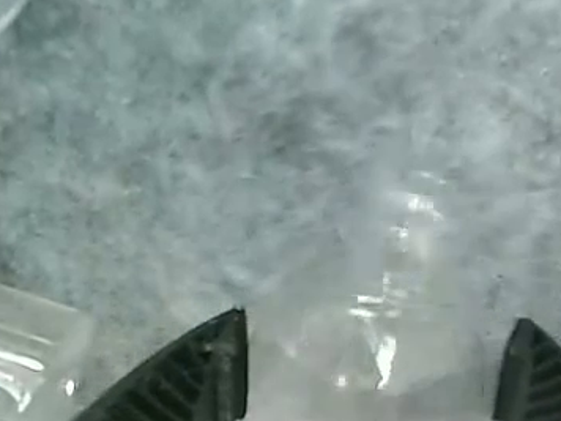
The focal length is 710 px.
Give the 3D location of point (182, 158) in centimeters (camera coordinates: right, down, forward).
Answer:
(-1.8, -0.9, 13.1)

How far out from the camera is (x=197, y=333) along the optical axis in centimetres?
12.5

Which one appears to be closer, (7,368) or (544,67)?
(544,67)

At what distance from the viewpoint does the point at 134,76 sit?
0.124 m

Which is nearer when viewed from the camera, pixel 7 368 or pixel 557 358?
pixel 557 358

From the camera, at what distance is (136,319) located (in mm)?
148

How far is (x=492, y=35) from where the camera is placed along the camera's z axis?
116mm

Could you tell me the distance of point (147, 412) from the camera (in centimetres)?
10.5

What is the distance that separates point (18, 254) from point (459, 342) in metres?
0.090

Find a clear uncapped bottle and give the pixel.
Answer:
(383, 316)

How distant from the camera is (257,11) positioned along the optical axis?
118 millimetres

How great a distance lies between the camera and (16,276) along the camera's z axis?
145 millimetres

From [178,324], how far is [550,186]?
3.07 inches

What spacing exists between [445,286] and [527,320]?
0.055 feet

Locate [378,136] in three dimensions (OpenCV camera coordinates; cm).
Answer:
(1.7, -1.3, 12.5)

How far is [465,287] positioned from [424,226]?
16mm

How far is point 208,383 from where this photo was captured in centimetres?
11.6
